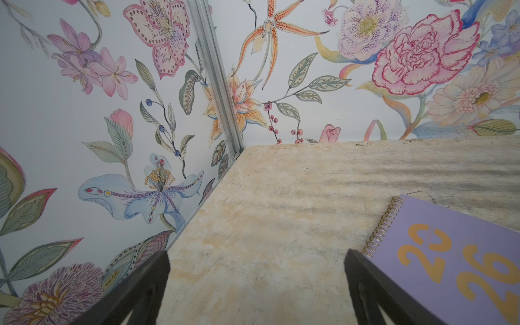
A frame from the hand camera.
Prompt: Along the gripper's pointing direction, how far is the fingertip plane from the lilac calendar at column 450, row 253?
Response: approx. 64 mm

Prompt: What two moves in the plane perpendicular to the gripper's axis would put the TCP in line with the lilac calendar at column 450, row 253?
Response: right 199 mm, then down 79 mm

